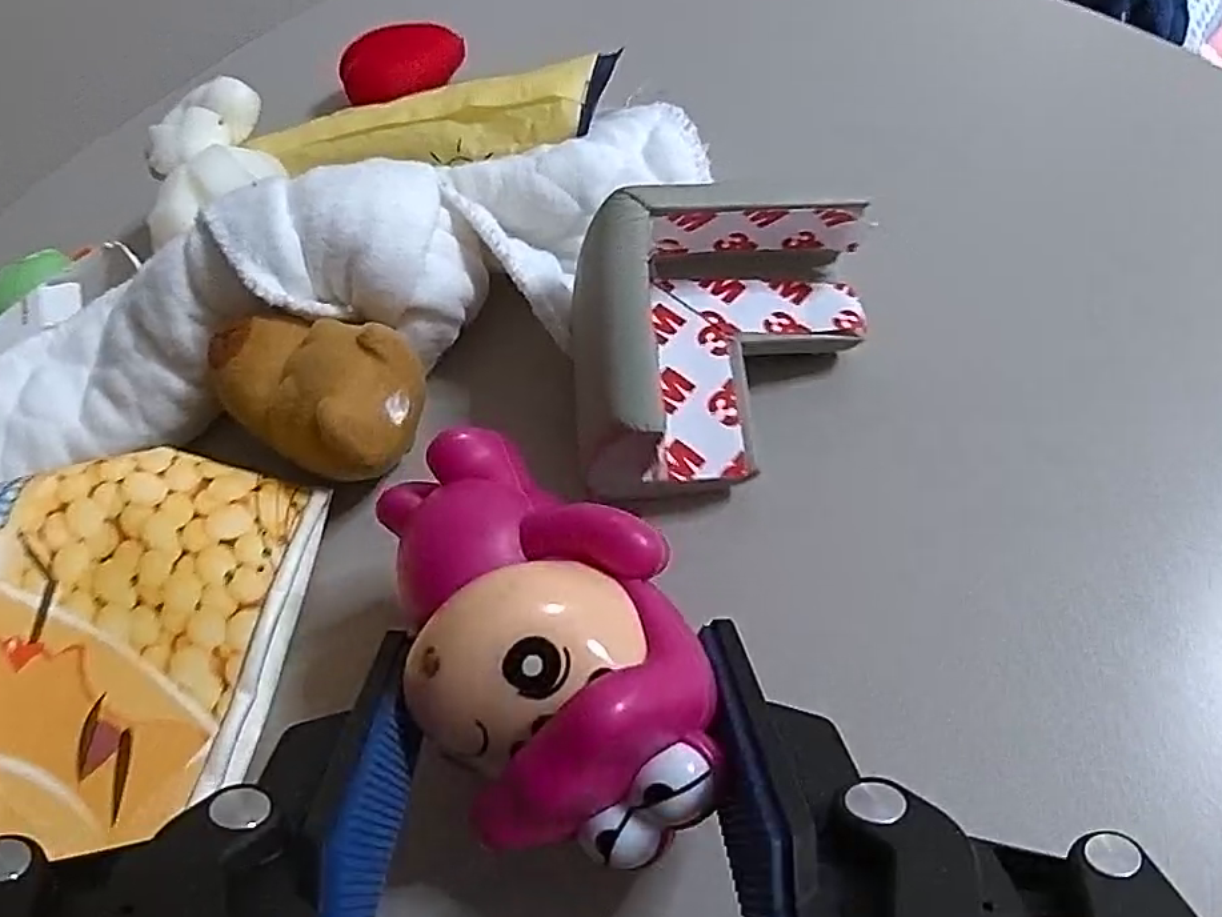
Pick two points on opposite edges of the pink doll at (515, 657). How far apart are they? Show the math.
True span ≈ 3.6 cm
Edge pixels: (405, 697), (670, 603)
Apparent span = √((670 - 405)² + (697 - 603)²) = 281 px
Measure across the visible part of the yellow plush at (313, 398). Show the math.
True span ≈ 3.0 cm
Edge pixels: (306, 469), (322, 319)
Apparent span = √((322 - 306)² + (469 - 319)²) = 151 px
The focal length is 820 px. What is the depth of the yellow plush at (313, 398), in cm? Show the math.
Depth = focal length · true span / apparent span = 820 · 3.0 / 151 = 16.3 cm
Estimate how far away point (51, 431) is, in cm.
17.1
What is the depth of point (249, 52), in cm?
35.8
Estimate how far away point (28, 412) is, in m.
0.17
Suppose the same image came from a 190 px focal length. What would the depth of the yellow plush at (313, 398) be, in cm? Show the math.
Depth = focal length · true span / apparent span = 190 · 3.0 / 151 = 3.8 cm
